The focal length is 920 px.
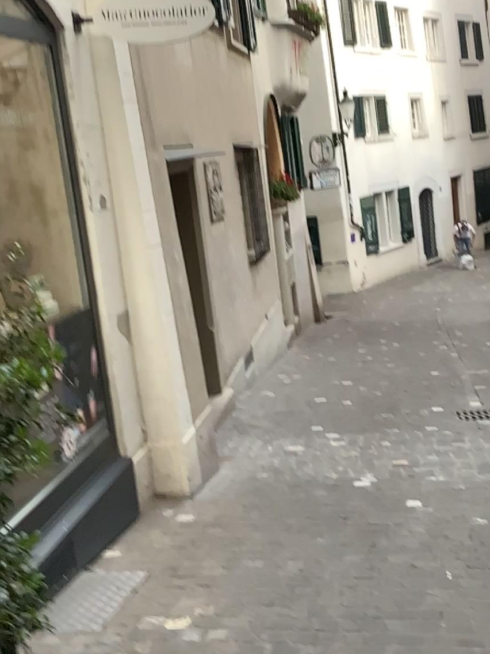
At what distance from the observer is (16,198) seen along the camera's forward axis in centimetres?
497

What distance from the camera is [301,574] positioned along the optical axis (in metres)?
4.02

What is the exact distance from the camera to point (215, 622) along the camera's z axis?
3593mm

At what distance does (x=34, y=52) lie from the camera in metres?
4.66

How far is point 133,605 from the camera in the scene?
12.6 ft

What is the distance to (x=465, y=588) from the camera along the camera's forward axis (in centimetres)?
374

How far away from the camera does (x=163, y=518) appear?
5.04 metres

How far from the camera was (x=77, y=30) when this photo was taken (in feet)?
15.9

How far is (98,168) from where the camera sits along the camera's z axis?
499 cm
